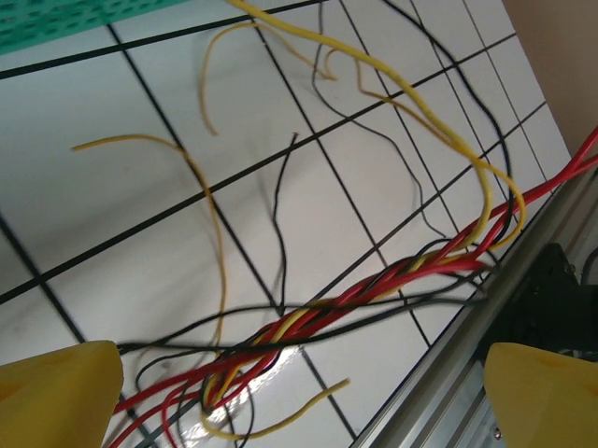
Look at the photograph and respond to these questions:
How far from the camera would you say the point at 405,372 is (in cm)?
29.2

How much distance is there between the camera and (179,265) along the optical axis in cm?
21.6

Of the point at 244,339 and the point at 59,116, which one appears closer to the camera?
the point at 59,116

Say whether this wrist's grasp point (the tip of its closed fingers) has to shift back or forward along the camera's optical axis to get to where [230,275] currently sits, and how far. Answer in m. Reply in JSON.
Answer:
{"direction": "forward", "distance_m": 0.138}

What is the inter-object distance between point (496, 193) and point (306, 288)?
0.874ft

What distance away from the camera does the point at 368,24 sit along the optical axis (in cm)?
33.7

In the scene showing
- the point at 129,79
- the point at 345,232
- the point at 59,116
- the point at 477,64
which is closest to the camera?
the point at 59,116

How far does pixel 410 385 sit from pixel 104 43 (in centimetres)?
32.0

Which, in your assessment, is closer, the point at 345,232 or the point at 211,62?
the point at 211,62

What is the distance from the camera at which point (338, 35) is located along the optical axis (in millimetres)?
315

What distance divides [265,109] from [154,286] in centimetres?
14.3

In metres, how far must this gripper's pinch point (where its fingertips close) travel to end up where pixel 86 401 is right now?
0.050

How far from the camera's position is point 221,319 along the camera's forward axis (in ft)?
0.735

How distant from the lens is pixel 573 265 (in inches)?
17.34

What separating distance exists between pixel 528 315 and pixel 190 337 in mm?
335

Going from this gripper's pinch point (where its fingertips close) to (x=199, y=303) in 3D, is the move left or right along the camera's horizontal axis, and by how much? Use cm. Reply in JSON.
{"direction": "left", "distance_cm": 5.9}

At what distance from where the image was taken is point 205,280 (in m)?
0.222

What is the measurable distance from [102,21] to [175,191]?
103 mm

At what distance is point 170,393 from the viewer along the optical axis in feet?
0.632

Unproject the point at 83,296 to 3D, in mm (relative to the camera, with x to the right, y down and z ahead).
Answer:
(-110, 36, 189)

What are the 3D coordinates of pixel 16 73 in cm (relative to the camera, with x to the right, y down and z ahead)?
(-14.6, -7.9, 19.0)

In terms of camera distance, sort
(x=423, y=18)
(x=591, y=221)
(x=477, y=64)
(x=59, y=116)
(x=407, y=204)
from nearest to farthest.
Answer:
(x=59, y=116) → (x=407, y=204) → (x=423, y=18) → (x=477, y=64) → (x=591, y=221)

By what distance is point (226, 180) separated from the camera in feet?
0.789

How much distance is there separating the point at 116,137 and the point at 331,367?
0.202 m

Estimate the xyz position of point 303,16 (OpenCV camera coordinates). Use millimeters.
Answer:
(5, -170, 298)

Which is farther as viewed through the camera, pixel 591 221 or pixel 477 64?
pixel 591 221

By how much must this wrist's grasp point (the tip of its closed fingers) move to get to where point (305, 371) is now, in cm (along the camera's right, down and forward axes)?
(0.4, 6.4, 15.3)
